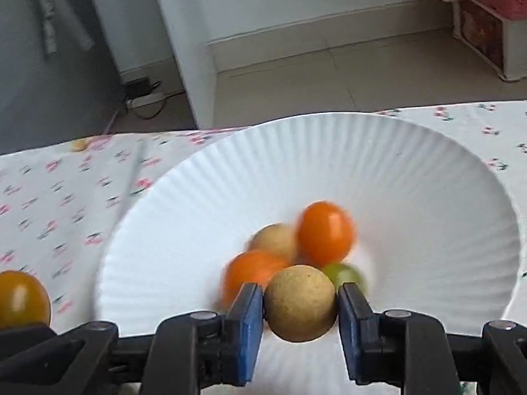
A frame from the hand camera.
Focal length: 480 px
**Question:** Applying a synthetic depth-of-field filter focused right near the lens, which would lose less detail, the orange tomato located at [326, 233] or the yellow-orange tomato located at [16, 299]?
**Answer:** the yellow-orange tomato

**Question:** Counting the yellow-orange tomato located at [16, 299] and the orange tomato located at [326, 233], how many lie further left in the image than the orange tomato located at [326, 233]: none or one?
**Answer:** one

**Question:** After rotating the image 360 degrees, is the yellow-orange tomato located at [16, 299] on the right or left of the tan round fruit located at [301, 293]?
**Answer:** left

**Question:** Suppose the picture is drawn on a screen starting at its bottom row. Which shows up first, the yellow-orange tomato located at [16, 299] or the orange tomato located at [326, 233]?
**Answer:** the yellow-orange tomato

